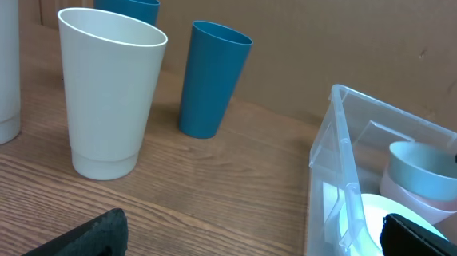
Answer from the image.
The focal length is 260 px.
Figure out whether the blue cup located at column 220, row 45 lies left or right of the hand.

Left.

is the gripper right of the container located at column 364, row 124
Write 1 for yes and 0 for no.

0

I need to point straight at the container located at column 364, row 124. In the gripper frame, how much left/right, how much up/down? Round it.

Right: 20cm; down: 13cm.

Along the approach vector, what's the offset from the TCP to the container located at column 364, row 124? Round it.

37cm.

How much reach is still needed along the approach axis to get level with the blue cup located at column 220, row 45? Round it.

28cm.

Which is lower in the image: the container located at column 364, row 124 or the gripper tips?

The gripper tips.

